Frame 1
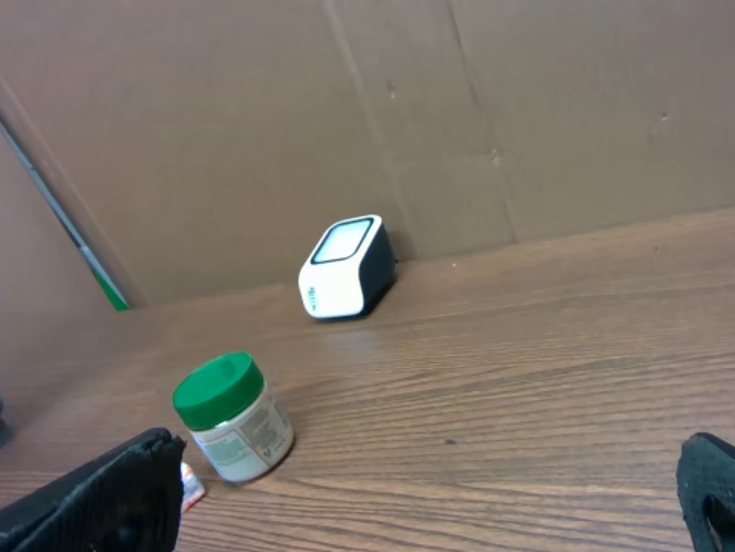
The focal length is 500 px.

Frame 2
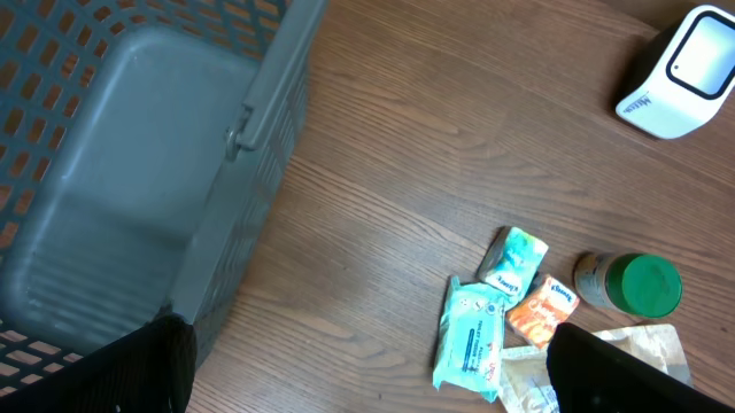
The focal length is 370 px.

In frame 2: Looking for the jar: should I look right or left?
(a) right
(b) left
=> a
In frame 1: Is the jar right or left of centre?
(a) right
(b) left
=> b
